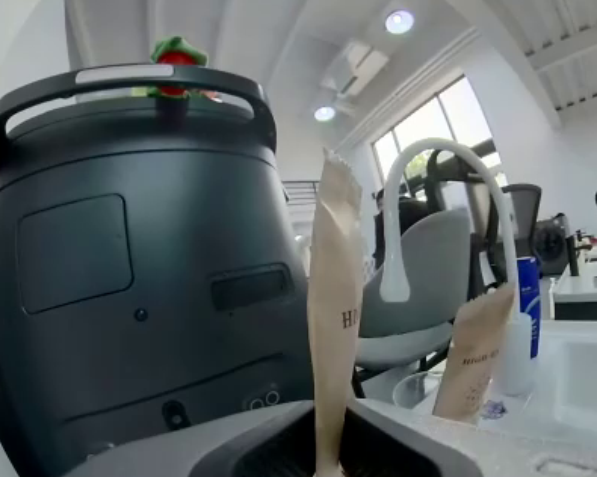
[request] How far is point 493,154 from me, looking through this camera?
Options: 1199 mm | 679 mm | 2117 mm | 3737 mm
[reply] 3737 mm
[request] how far between point 195,225 and point 429,243
Options: 4430 mm | 470 mm | 993 mm | 2097 mm
[reply] 470 mm
[request] When you look at this photo, can you tell me which of the two, point 180,127 or point 197,290, is positioned farther away from the camera that took it?
Options: point 180,127 | point 197,290
[reply] point 180,127
